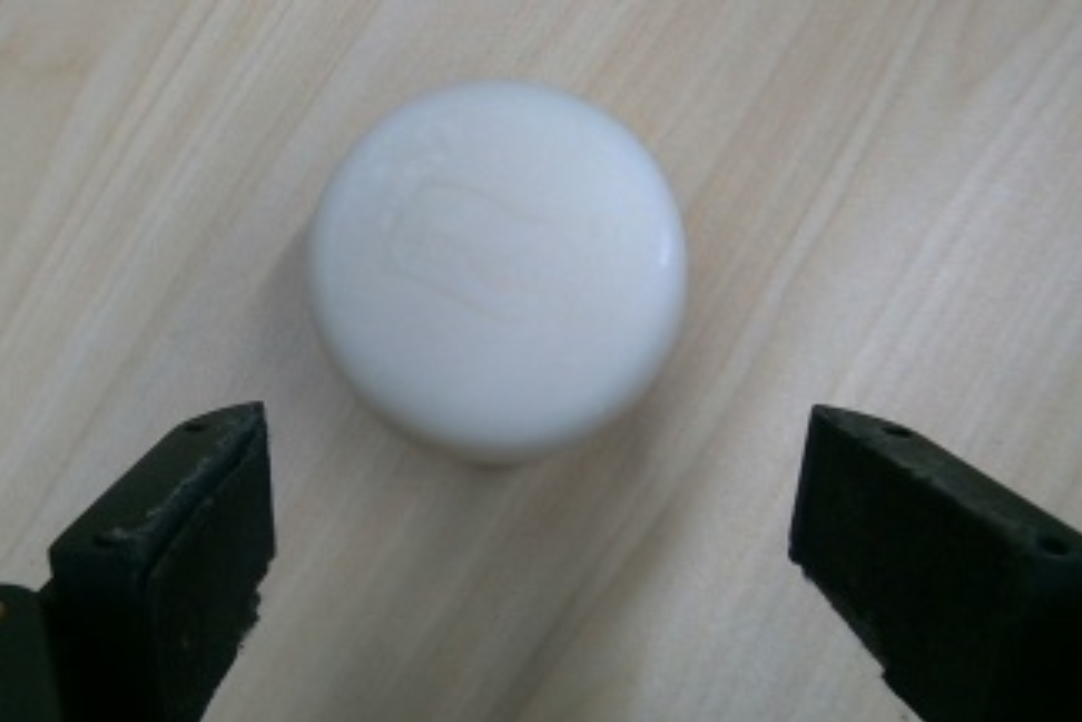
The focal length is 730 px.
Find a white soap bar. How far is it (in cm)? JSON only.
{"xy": [499, 262], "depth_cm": 11.6}
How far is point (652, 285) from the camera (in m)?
0.116
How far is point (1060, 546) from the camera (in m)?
0.065
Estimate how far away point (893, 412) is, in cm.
14.9
